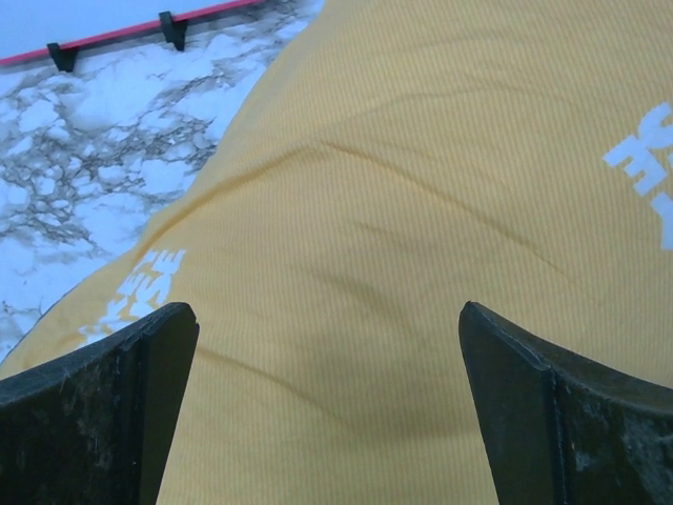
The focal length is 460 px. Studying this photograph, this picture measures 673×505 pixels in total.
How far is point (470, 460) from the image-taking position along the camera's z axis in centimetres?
20.9

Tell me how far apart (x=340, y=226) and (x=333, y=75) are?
0.081 m

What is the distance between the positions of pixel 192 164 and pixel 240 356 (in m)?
0.339

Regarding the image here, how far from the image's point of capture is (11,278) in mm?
541

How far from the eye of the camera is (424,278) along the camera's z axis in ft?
0.707

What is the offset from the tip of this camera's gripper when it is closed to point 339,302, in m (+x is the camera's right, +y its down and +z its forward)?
(0.005, 0.004, 0.071)

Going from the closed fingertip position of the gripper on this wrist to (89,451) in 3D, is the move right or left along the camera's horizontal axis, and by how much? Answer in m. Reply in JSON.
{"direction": "left", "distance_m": 0.044}

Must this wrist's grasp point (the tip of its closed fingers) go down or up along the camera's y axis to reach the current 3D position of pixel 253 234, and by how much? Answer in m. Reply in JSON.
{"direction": "up", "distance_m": 0.029}

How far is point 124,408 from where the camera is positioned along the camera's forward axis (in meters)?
0.102

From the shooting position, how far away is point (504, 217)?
0.209 meters

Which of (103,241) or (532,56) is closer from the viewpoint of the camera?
(532,56)

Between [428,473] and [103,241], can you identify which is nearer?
[428,473]

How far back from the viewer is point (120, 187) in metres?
0.525

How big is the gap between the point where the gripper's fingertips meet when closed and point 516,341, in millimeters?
64

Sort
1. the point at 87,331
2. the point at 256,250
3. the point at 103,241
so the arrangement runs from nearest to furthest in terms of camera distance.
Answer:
the point at 256,250 < the point at 87,331 < the point at 103,241

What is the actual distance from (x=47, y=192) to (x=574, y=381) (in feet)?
2.028

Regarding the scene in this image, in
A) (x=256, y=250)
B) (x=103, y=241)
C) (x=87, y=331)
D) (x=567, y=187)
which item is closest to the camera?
(x=567, y=187)

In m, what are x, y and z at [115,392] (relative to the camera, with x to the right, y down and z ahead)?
(-0.047, 0.030, 0.097)

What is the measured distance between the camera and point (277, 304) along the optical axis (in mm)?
225

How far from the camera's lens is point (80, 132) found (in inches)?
21.77

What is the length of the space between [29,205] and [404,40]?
52.0 centimetres

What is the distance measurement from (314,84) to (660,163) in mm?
171

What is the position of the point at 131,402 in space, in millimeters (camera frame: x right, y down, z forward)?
(-47, 35, 105)

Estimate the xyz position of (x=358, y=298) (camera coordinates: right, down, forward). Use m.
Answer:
(0.010, 0.022, 0.219)

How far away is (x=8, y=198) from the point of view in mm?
562

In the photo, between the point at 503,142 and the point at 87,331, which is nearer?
the point at 503,142

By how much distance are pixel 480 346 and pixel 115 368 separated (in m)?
0.092
